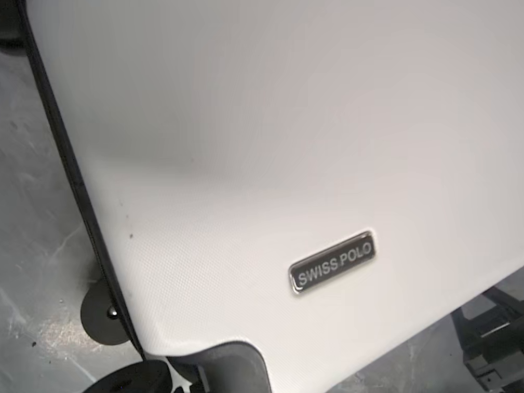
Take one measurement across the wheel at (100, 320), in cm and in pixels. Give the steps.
Actual size: about 5.3 cm
Endpoints: (88, 290), (111, 345)
Size in pixels = sqrt((111 - 88)^2 + (345 - 290)^2) = 60 px
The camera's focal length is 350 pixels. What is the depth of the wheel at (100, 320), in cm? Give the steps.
Distance = focal length * actual size / size in pixels = 350 * 5.3 / 60 = 30.9 cm
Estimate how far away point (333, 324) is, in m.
0.188
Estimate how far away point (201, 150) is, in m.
0.151
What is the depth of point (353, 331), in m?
0.194
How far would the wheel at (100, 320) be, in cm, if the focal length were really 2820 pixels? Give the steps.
Distance = focal length * actual size / size in pixels = 2820 * 5.3 / 60 = 249.1 cm
